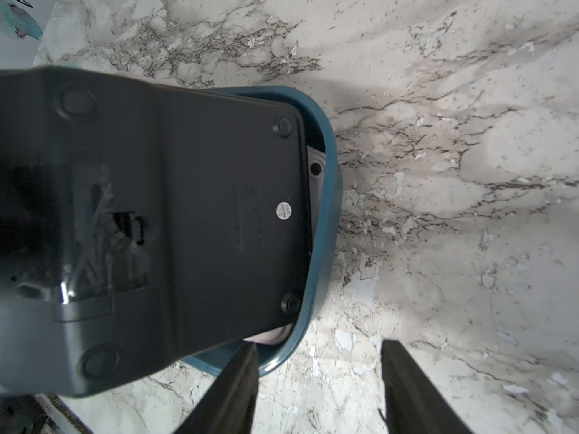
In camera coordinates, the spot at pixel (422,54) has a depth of 18.8 centimetres.
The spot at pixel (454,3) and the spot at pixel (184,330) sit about 26.8 centimetres from each other.
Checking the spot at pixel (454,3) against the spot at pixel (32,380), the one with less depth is the spot at pixel (32,380).
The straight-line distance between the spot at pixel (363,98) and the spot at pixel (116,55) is 35.8 centimetres.
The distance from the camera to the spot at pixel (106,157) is 8.8 centimetres.
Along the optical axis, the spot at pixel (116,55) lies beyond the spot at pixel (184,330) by 26.6 centimetres.
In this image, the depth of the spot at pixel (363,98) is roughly 20.4 centimetres.
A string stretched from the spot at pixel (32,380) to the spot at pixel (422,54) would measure 26.6 centimetres.
